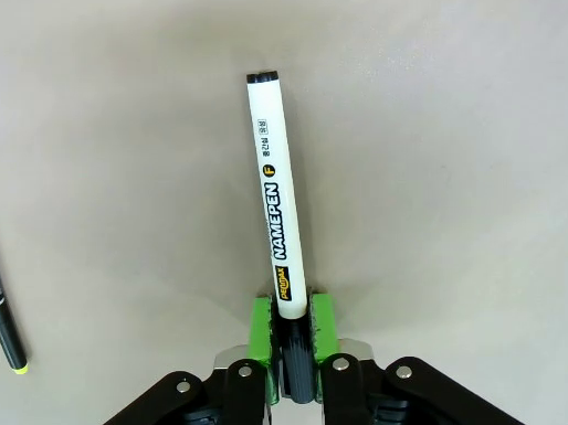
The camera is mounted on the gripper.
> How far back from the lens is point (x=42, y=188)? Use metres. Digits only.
0.137
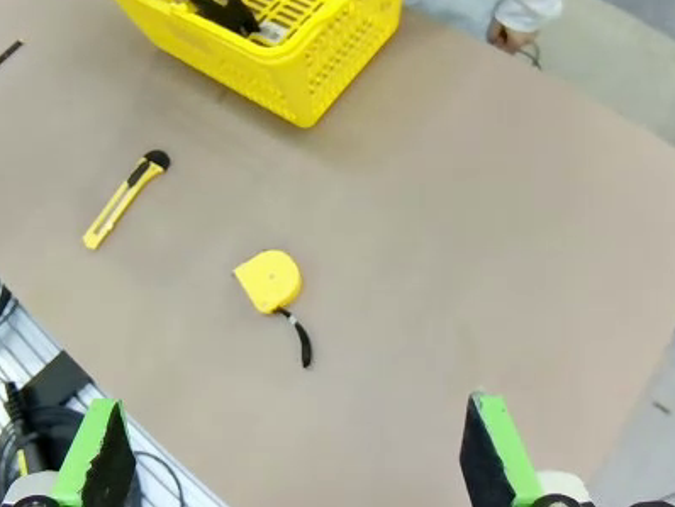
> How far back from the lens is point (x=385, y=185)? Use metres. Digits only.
0.668
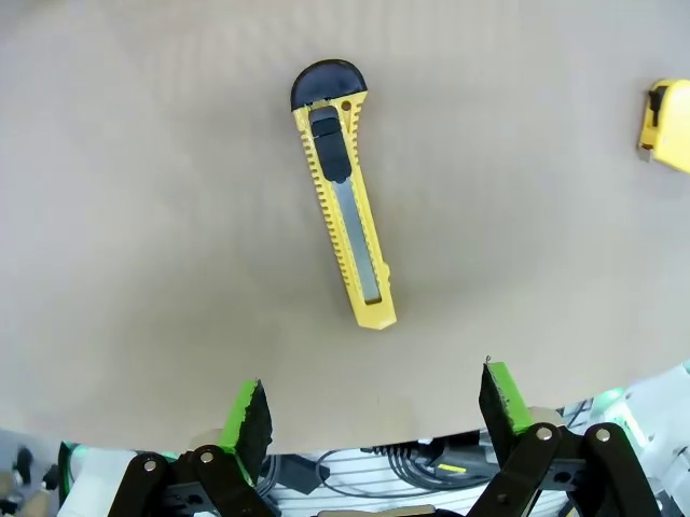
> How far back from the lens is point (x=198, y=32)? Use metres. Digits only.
0.170
